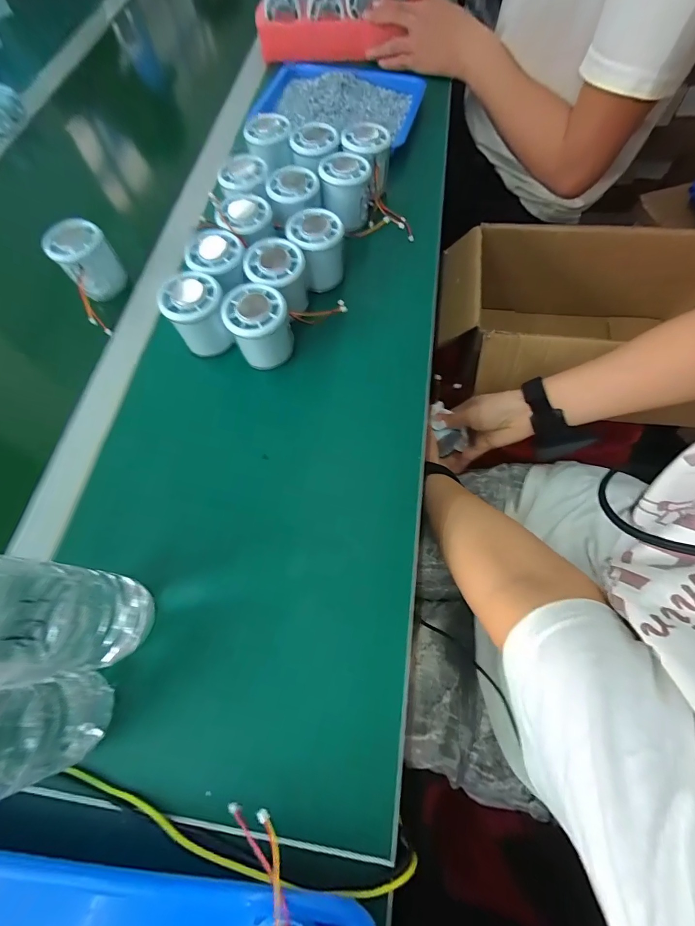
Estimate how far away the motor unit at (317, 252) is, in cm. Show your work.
Opposite edges: (302, 210), (337, 287)
Real span ≈ 9.0 cm
Span in pixels = √((337 - 302)² + (287 - 210)²) = 85 px
Focal length ≈ 370 px
Distance = focal length · real span / span in pixels = 370 · 9.0 / 85 = 39.2 cm
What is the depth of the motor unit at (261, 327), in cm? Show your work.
Opposite edges: (258, 284), (258, 370)
Real span ≈ 8.2 cm
Span in pixels = 370 - 284 = 86 px
Distance = focal length · real span / span in pixels = 370 · 8.2 / 86 = 35.3 cm
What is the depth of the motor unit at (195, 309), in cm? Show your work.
Opposite edges: (172, 277), (229, 350)
Real span ≈ 9.0 cm
Span in pixels = √((229 - 172)² + (350 - 277)²) = 93 px
Distance = focal length · real span / span in pixels = 370 · 9.0 / 93 = 35.8 cm
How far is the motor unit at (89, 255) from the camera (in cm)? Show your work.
Opposite edges: (55, 224), (123, 291)
Real span ≈ 10.6 cm
Span in pixels = √((123 - 55)² + (291 - 224)²) = 95 px
Distance = focal length · real span / span in pixels = 370 · 10.6 / 95 = 41.3 cm
